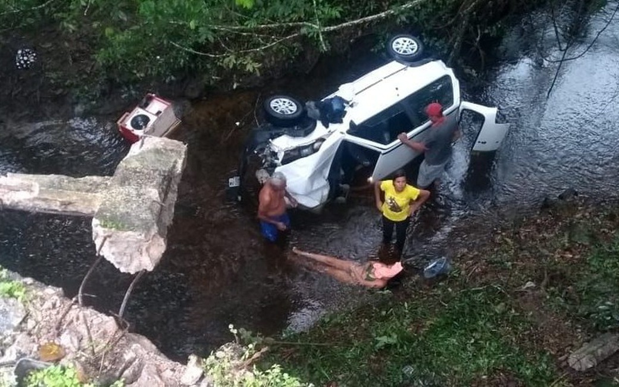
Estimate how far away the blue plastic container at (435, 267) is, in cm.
734.8
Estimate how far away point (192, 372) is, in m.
3.777
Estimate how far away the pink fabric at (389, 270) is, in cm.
741.0
